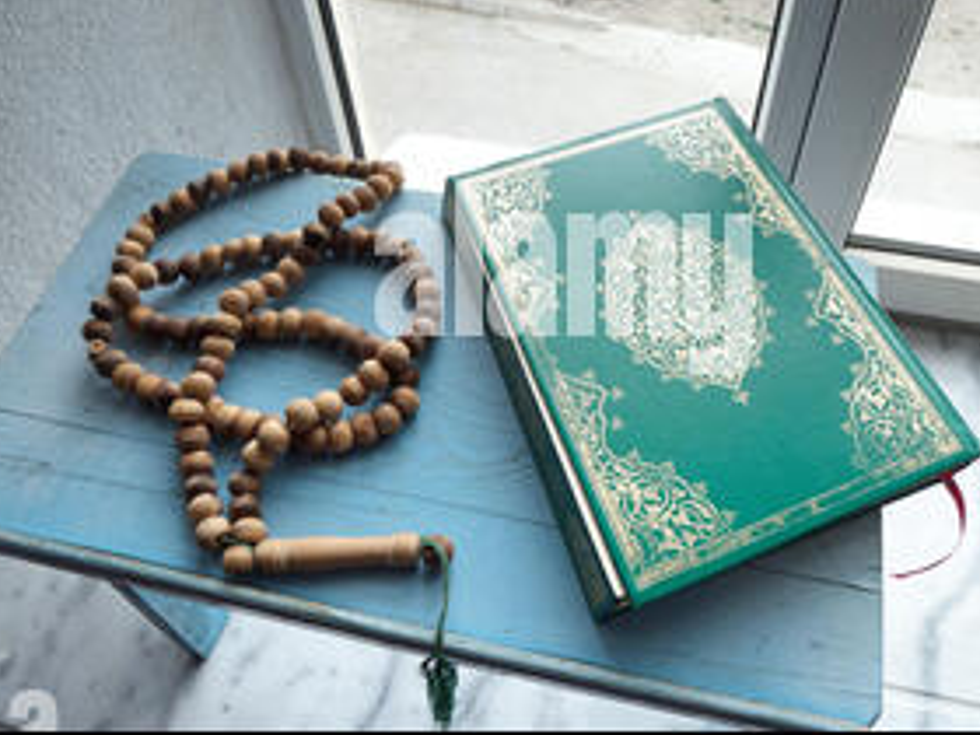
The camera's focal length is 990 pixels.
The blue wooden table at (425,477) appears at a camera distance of 18 inches.
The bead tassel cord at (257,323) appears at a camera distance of 20 inches.
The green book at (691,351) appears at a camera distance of 19 inches.
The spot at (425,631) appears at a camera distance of 17 inches.
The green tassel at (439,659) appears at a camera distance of 17 inches.
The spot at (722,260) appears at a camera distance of 20 inches.
